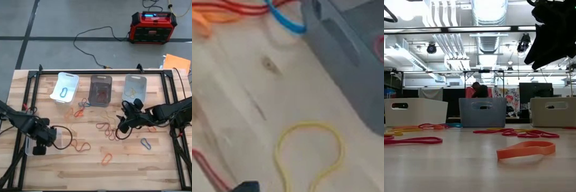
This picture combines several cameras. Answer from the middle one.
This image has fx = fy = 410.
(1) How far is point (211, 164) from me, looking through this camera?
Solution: It's roughly 0.274 m from the lens.
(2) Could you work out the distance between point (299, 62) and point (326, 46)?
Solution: I'd say 0.040 m.
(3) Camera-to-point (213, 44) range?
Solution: Roughly 0.335 m from the viewpoint.
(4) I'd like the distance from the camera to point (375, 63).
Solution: I'd estimate 0.224 m.
